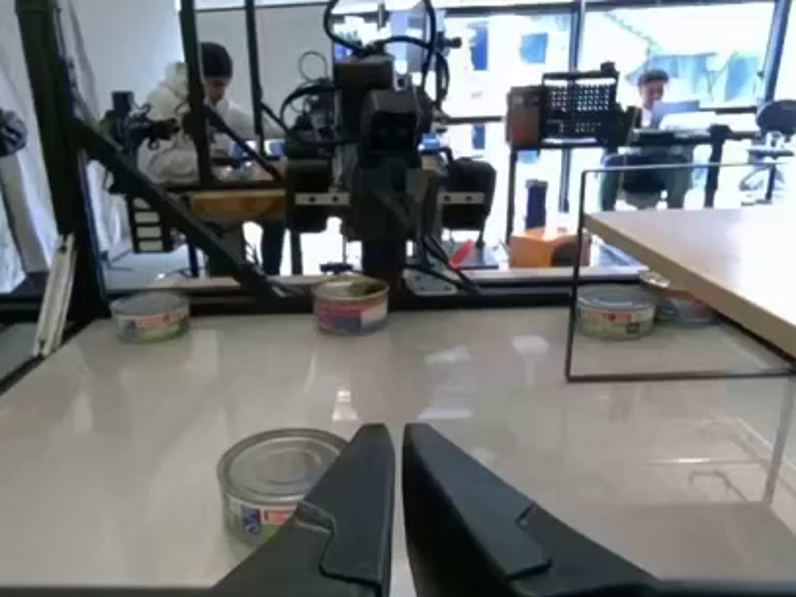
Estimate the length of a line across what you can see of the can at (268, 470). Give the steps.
Real size ≈ 7.5 cm
Opposite edges: (225, 526), (301, 429)
Size in the image = √((301 - 225)² + (526 - 429)²) = 123 px
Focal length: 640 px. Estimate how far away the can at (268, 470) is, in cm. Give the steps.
Depth = focal length × real size / size in the image = 640 × 7.5 / 123 = 39.0 cm
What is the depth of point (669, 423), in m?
0.485
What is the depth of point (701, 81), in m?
4.294
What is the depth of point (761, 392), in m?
0.529
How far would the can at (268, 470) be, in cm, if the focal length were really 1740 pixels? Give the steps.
Depth = focal length × real size / size in the image = 1740 × 7.5 / 123 = 106.1 cm
